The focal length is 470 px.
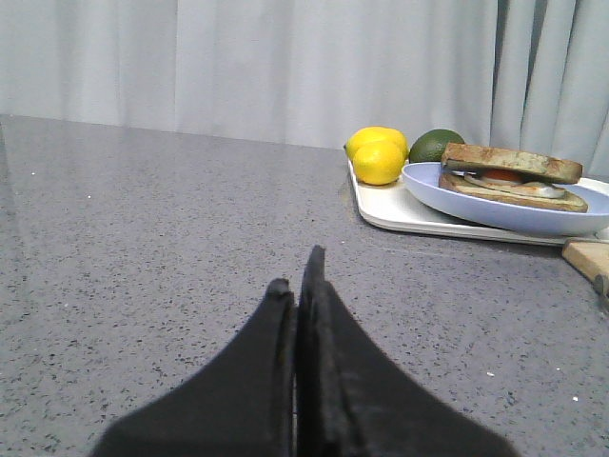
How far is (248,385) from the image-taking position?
71 millimetres

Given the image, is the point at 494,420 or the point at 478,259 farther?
the point at 478,259

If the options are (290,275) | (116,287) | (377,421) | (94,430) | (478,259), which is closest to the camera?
(377,421)

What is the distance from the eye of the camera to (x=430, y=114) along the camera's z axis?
30.42 inches

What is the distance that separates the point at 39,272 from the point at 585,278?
42.7 centimetres

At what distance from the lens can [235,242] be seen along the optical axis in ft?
1.30

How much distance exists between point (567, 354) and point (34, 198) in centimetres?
45.9

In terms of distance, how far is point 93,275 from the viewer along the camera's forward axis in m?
0.32

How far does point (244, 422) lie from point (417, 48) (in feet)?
2.46

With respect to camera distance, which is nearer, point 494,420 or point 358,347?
point 358,347

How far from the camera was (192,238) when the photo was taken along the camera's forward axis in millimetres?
395

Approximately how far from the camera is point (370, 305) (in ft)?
1.06

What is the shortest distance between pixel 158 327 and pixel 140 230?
0.478 ft

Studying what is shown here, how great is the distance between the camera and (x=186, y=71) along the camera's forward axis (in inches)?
29.29

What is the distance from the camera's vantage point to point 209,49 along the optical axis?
73.2 cm

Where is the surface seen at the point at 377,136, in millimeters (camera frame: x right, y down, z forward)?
(97, -95, 625)

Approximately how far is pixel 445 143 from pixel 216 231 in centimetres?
35.9

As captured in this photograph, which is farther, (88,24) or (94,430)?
(88,24)

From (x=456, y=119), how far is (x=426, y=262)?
1.458 ft

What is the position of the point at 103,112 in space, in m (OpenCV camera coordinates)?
(-0.332, -0.155, 0.772)

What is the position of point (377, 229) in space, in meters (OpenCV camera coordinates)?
(0.071, 0.022, 0.460)

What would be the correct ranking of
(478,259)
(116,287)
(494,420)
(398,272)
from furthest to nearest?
(478,259), (398,272), (116,287), (494,420)

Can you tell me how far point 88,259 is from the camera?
343mm
